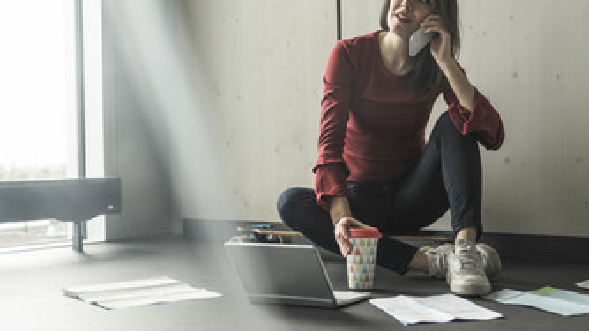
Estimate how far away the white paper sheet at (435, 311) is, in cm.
185.8
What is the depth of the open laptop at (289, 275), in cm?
190.0
